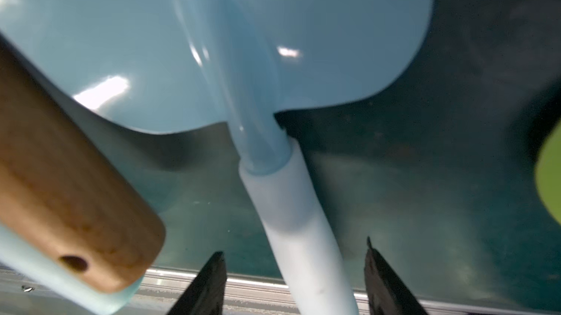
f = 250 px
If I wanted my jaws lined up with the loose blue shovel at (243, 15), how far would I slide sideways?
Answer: 14mm to the left
